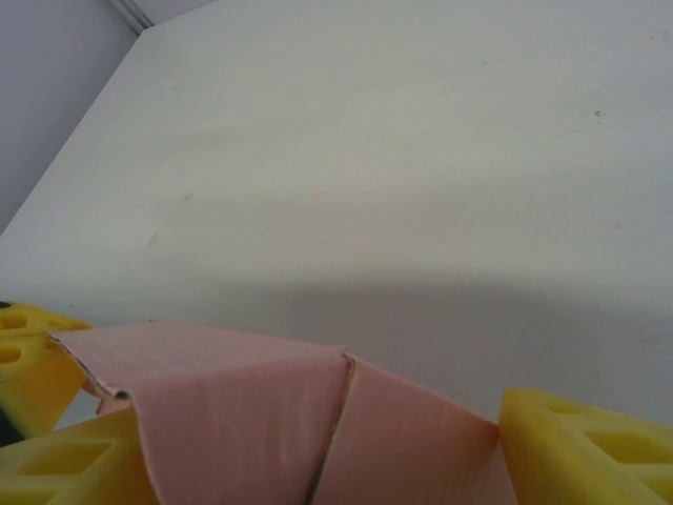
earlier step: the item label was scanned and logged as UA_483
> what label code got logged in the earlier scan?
the label was logged as UA_483.
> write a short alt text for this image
yellow gripper fingers around a folded pink cardboard piece above a white surface.
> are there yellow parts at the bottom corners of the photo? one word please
yes
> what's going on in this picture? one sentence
a close-up from a gripper camera shows a pink cardboard object between yellow fingers, with a plain, slightly marked white surface behind it.
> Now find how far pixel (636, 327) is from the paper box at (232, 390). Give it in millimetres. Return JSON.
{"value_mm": 187}
